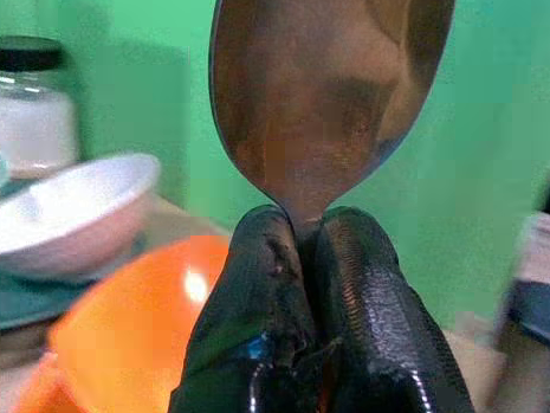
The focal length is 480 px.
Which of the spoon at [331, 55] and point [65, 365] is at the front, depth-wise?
The spoon at [331, 55].
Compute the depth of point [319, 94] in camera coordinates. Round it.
Around 9 centimeters.
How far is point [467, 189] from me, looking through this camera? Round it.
Around 31 centimeters.
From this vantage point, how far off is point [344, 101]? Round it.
Around 9 centimeters.
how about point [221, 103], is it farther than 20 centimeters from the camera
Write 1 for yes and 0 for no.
0
